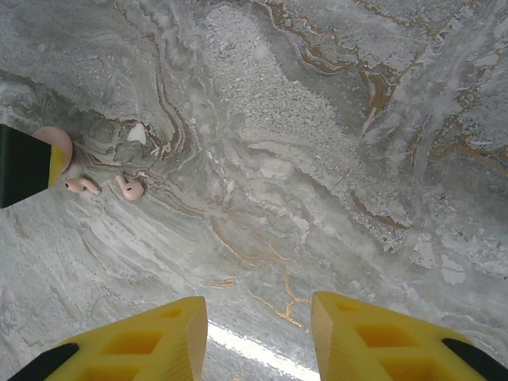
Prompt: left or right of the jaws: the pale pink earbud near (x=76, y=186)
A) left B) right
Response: A) left

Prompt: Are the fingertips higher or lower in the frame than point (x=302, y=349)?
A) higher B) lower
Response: A) higher

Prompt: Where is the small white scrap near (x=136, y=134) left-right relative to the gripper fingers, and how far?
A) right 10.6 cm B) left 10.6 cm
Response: B) left 10.6 cm

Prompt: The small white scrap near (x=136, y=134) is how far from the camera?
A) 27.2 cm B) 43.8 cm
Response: A) 27.2 cm

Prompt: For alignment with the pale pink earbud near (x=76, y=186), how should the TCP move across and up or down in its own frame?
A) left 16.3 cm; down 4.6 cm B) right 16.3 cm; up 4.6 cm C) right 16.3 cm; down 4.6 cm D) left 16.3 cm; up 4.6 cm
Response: A) left 16.3 cm; down 4.6 cm

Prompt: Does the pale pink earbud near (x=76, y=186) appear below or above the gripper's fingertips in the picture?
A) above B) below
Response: A) above

